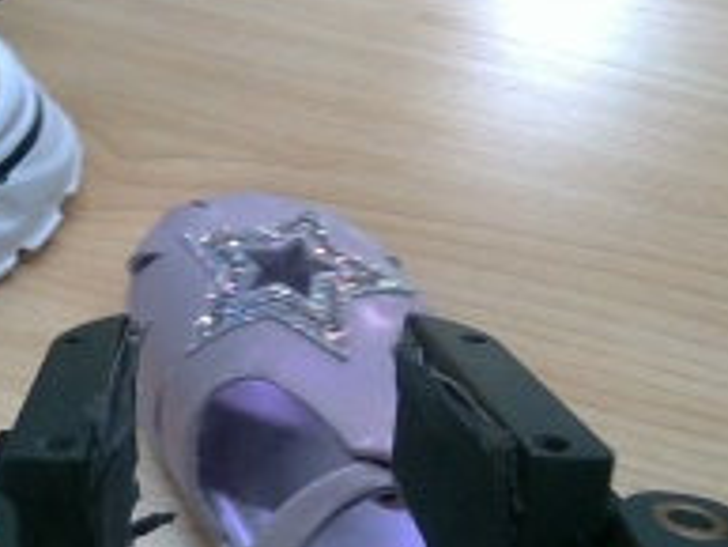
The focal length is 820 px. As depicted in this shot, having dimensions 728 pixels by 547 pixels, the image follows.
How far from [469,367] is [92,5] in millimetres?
278

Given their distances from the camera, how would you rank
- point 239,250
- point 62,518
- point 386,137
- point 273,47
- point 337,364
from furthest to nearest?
point 273,47 → point 386,137 → point 239,250 → point 337,364 → point 62,518

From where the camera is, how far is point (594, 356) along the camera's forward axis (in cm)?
22.6

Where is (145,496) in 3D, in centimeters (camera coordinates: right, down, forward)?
(-5.1, 5.2, 18.4)

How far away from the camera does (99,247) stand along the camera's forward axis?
0.767ft

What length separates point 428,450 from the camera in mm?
92

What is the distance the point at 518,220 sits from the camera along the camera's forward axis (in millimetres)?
256

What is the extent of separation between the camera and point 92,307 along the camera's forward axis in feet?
0.718

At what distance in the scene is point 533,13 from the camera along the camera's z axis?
1.080 feet

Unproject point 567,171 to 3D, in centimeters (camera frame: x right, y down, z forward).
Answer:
(6.0, -3.1, 27.2)

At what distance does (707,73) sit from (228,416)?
230mm

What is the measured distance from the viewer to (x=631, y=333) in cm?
23.2

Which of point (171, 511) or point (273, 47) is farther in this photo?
point (273, 47)

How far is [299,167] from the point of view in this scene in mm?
263

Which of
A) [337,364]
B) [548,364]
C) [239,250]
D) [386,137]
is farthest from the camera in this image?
[386,137]

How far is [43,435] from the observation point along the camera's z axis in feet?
0.234

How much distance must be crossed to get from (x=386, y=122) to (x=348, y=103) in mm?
16

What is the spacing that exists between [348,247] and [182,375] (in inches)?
1.84

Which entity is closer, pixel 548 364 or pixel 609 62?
pixel 548 364

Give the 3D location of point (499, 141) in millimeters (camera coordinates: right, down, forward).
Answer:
(41, -42, 279)

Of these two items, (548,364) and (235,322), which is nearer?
(235,322)

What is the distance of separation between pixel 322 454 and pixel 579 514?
2.55 inches

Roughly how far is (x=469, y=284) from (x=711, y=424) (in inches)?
2.66
